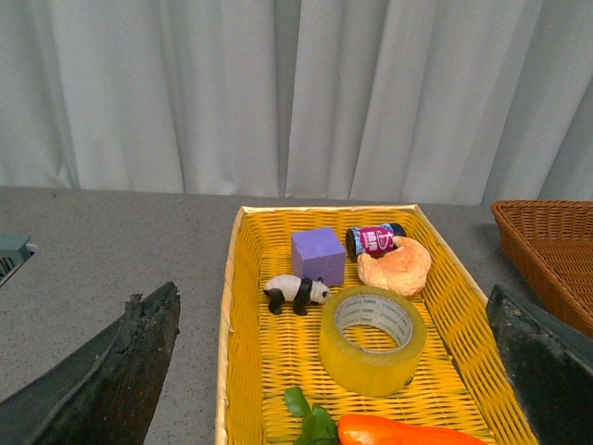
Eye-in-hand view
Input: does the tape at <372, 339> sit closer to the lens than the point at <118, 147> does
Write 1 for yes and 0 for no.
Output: 1
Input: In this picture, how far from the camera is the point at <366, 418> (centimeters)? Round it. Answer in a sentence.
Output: The image puts the point at <366, 418> at a depth of 32 cm.
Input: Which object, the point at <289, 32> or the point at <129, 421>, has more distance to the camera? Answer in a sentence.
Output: Depth comparison of the point at <289, 32> and the point at <129, 421>: the farther is the point at <289, 32>.
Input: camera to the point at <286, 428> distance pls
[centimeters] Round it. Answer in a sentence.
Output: From the look of it, the point at <286, 428> is 33 cm from the camera.
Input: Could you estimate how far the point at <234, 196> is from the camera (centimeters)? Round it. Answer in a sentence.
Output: The distance from the camera to the point at <234, 196> is 71 cm.
